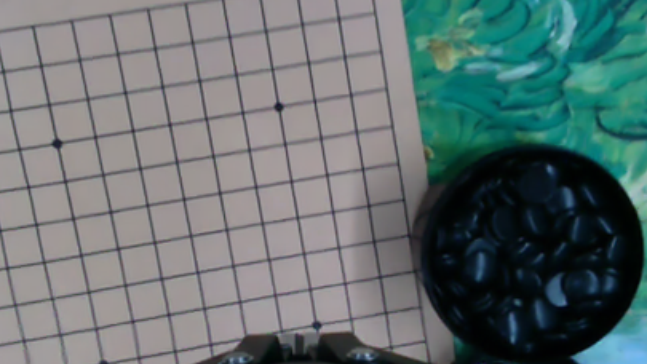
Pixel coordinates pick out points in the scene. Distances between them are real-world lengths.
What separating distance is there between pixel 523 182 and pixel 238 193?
17.2cm

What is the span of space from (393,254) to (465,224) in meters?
0.057

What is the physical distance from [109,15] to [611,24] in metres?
0.309

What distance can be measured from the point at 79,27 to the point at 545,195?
29.5 cm

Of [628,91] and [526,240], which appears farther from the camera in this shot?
[628,91]

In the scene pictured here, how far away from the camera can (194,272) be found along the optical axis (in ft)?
1.495

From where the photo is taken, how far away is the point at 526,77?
17.87 inches

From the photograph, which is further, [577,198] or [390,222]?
[390,222]

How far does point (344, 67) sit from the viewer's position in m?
0.444

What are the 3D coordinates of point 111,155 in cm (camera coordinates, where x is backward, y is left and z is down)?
(-44.1, 13.1, -1.6)

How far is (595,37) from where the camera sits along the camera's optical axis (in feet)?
1.488

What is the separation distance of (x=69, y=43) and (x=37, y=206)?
0.102 meters

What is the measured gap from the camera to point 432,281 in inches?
16.82

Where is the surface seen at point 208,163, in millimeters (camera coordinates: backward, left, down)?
(-446, 72, -11)

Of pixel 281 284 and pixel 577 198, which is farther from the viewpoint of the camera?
pixel 281 284

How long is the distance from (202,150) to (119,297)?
0.107 meters

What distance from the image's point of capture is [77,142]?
438mm

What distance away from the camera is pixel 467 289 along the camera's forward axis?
1.422ft

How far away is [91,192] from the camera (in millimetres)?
443

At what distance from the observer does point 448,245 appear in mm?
429

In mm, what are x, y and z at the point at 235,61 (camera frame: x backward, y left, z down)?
(-439, 54, -74)
